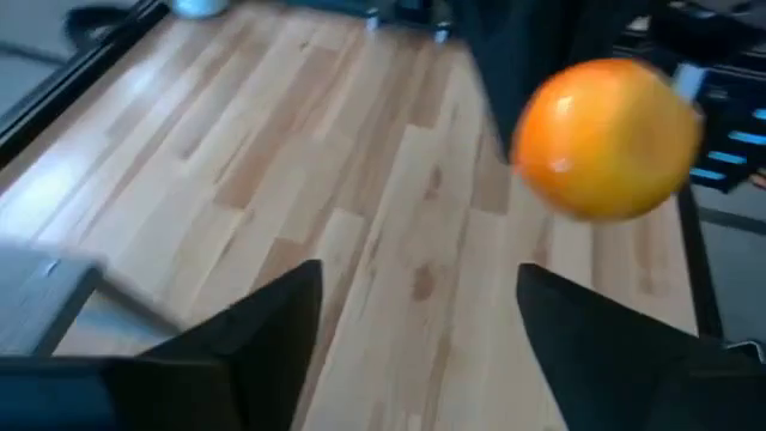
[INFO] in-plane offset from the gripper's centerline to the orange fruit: 0.03 m to the right and 0.05 m up
